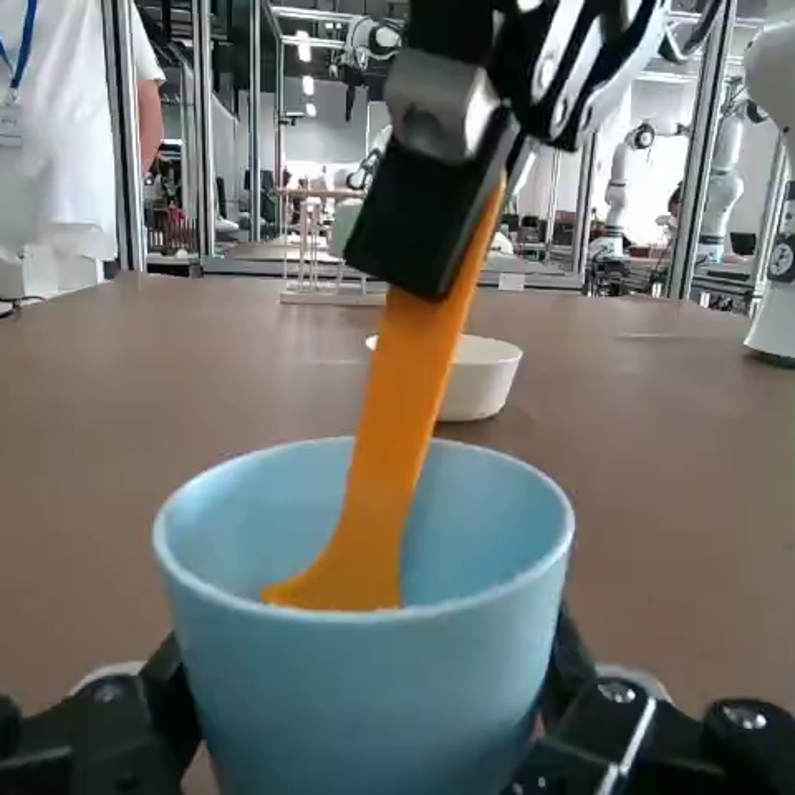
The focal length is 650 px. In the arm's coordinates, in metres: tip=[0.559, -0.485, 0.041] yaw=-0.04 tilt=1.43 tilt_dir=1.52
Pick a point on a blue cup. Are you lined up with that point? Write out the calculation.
Blue cup: pixel (370, 688)
Where the gripper would land, going straight down: (387, 615)
Offset right in the picture ≈ 0.001 m
Offset up in the picture ≈ -0.062 m
Picture right, in the arm's axes = (cos(yaw), sin(yaw)) = (cos(-0.04), sin(-0.04)) = (0.999, -0.040)
Picture up, in the arm's axes = (-sin(yaw), cos(yaw)) = (0.040, 0.999)
Move = offset right × picture right + offset up × picture up = 0.001 × (0.999, -0.040) + (-0.062) × (0.040, 0.999) = (-0.001, -0.062) m
Target = tip + move = (0.559, -0.485) + (-0.001, -0.062) = (0.558, -0.547) m
Length of the move = √((-0.001)² + (-0.062)²) = 0.062 m
Lined up (within 0.02 m)? 0.062 ≥ 0.02, so no
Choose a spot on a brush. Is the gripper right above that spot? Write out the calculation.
Brush: pixel (388, 481)
Where the gripper would land, going straight down: (387, 615)
Offset right in the picture ≈ 0.000 m
Offset up in the picture ≈ -0.008 m (as if seen from straight overhead; perspective puts the point's pixel above the landing spot)
Picture right, in the arm's axes = (cos(yaw), sin(yaw)) = (cos(-0.04), sin(-0.04)) = (0.999, -0.040)
Picture up, in the arm's axes = (-sin(yaw), cos(yaw)) = (0.040, 0.999)
Move = offset right × picture right + offset up × picture up = 0.000 × (0.999, -0.040) + (-0.008) × (0.040, 0.999) = (0.000, -0.008) m
Target = tip + move = (0.559, -0.485) + (0.000, -0.008) = (0.559, -0.493) m
Length of the move = √(0.000² + (-0.008)²) = 0.008 m
Lined up (within 0.02 m)? 0.008 < 0.02, so yes
